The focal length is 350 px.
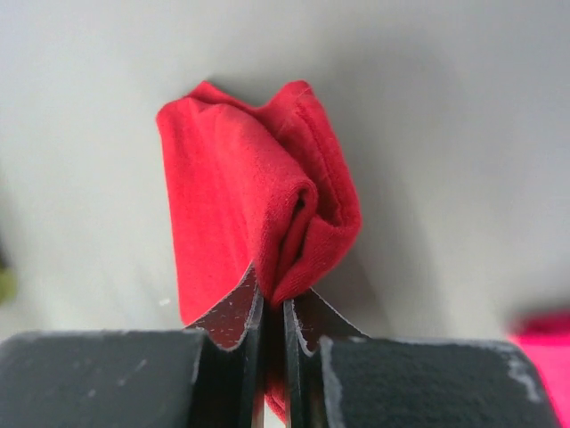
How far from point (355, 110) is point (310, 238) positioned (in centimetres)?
14.5

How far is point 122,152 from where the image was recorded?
1.110ft

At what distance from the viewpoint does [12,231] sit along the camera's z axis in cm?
48.6

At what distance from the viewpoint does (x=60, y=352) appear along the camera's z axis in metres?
0.032

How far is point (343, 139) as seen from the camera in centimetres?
23.5

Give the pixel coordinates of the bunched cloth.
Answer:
(258,205)

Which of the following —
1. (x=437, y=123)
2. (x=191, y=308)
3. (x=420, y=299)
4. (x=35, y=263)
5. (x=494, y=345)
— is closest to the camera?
(x=494, y=345)

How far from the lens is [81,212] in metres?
0.397

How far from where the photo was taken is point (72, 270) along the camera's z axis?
44.0 cm

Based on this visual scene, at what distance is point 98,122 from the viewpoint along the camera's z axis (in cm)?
34.3

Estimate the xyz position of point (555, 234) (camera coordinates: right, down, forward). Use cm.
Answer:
(15.2, 1.0, 19.4)

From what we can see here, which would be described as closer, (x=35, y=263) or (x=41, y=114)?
(x=41, y=114)

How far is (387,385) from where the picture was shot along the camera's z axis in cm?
3.1

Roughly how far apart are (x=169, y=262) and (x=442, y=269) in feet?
0.823

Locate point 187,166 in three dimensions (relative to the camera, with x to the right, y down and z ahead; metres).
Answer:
(-0.073, -0.038, 0.262)

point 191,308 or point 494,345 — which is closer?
point 494,345

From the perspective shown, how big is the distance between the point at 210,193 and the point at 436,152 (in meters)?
0.155
